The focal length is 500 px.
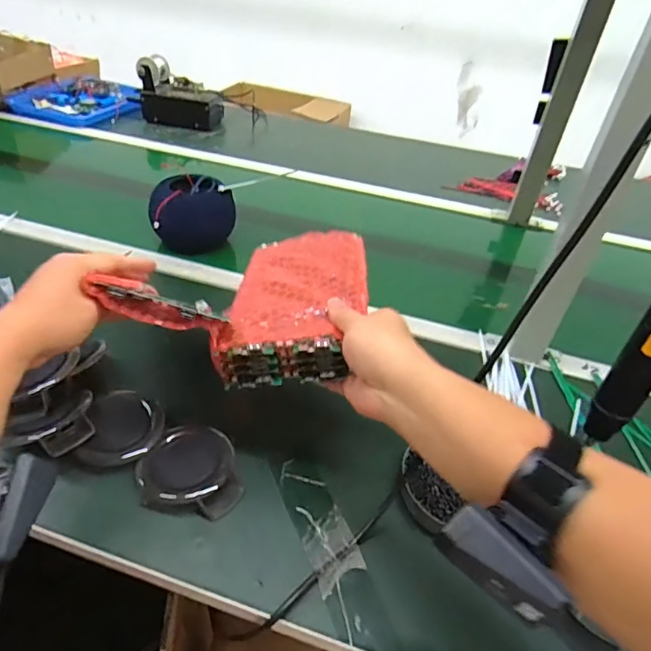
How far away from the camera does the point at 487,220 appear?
1.053 meters

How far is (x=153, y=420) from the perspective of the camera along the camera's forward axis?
1.667ft

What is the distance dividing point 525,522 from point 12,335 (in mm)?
367

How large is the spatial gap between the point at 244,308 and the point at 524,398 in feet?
1.181

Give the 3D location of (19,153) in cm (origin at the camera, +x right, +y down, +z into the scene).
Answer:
(-81.4, -45.7, 129.9)

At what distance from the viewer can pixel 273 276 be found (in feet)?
1.745

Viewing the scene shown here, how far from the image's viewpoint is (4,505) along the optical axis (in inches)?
12.59

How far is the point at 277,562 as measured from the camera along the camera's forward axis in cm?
42.0

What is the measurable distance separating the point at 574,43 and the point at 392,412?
2.671 feet

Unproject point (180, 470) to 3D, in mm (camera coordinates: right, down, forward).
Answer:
(-139, 139, 469)

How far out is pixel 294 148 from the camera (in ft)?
4.647

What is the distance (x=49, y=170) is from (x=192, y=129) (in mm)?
387

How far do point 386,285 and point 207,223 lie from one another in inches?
14.10

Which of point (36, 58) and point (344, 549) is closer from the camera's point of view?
point (344, 549)

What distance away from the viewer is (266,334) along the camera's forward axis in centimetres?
44.5

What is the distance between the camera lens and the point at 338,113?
2479 mm

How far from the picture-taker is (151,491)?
1.470ft

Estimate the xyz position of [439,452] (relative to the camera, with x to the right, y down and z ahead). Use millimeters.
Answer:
(77, 86, 341)

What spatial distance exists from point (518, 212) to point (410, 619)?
847mm

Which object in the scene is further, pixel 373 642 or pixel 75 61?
pixel 75 61

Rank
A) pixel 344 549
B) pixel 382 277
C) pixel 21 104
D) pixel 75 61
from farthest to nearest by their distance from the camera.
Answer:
pixel 75 61 > pixel 21 104 > pixel 382 277 > pixel 344 549

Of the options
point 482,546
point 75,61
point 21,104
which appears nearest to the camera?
point 482,546

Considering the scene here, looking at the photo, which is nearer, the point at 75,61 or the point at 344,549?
the point at 344,549
